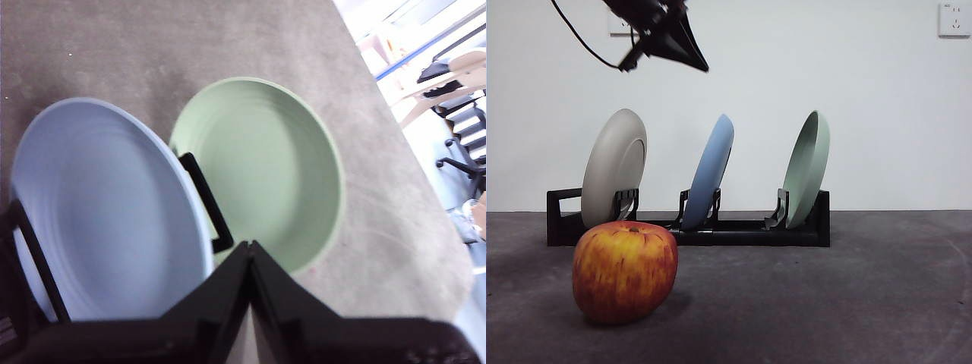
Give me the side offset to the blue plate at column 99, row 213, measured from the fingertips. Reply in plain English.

The lateral offset of the blue plate at column 99, row 213 from the gripper fingertips is 11.6 centimetres left.

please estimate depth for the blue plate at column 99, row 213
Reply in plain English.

The picture puts the blue plate at column 99, row 213 at a depth of 26.7 centimetres.

